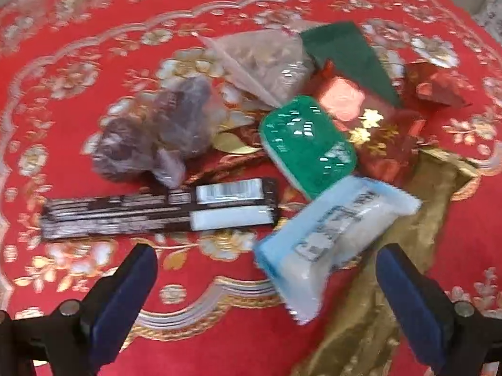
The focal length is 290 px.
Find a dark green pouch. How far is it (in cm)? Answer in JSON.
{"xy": [347, 56], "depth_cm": 19.5}
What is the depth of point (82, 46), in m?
0.232
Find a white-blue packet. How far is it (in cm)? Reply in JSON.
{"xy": [332, 233], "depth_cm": 12.4}
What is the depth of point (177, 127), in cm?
13.8
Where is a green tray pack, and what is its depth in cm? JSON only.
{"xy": [308, 142], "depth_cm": 15.9}
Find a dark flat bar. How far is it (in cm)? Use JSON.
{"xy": [161, 209], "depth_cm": 14.4}
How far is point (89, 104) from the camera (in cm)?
19.3
